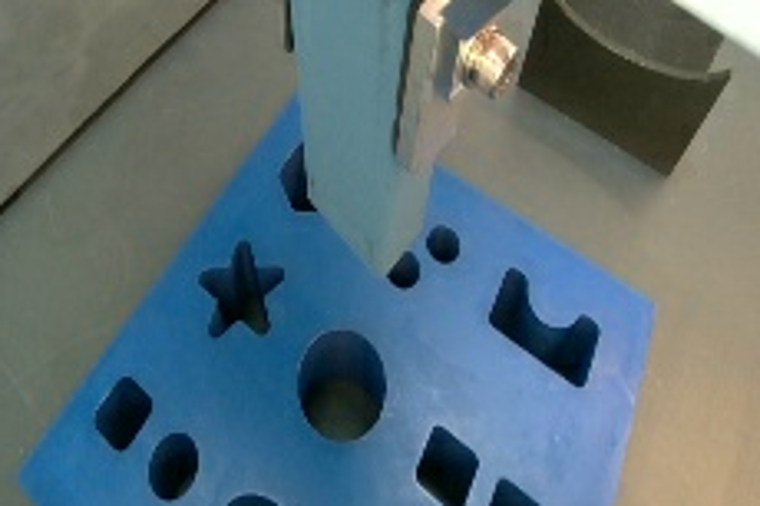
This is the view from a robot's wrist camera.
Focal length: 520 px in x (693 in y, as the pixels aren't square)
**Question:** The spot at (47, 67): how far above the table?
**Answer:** 3.5 cm

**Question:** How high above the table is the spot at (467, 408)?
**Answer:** 5.0 cm

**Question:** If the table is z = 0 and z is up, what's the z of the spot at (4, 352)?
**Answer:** 0.0 cm

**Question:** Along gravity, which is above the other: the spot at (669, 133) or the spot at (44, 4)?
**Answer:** the spot at (44, 4)

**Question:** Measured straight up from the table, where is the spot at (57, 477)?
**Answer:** 5.0 cm

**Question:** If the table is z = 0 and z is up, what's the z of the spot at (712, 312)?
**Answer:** 0.0 cm

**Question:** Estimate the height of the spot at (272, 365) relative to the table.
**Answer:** 5.0 cm

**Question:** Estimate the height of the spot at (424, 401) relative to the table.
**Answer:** 5.0 cm

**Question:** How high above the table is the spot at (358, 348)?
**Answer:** 3.9 cm

